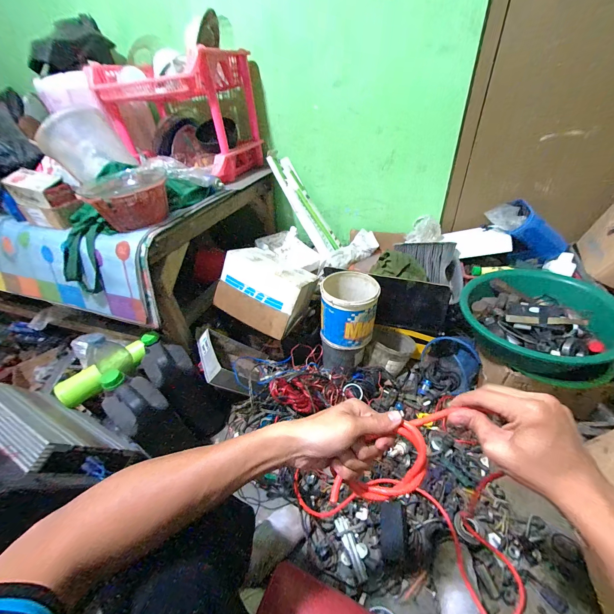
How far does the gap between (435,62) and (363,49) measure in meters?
0.217

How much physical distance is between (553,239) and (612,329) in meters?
0.321

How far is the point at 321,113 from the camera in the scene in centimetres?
97.0

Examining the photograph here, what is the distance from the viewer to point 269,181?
1.137 m

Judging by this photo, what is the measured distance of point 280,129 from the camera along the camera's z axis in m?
1.065

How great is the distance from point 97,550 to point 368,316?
725 millimetres

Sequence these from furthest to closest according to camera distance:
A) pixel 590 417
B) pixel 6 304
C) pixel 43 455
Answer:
pixel 6 304 → pixel 590 417 → pixel 43 455

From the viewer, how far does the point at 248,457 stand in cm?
28.9

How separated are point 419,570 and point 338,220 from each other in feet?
3.660

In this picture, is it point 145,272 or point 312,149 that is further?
point 312,149

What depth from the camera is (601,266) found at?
77.6 centimetres

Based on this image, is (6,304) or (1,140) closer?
(1,140)

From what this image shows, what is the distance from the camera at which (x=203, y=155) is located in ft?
3.121

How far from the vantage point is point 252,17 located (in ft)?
2.852

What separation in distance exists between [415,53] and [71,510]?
1218 mm

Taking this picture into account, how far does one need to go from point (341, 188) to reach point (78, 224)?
87.4 cm

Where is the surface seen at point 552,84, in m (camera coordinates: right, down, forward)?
(0.698, -0.631, 0.780)

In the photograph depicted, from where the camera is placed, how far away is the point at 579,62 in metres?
0.734

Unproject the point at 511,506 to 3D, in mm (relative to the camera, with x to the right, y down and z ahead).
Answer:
(491, 478, 660)

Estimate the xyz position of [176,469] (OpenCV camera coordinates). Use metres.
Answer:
(-0.132, 0.164, 0.277)

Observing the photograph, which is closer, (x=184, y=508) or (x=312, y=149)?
(x=184, y=508)

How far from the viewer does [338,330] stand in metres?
0.856

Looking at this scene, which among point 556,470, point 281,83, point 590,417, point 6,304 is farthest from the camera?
point 6,304
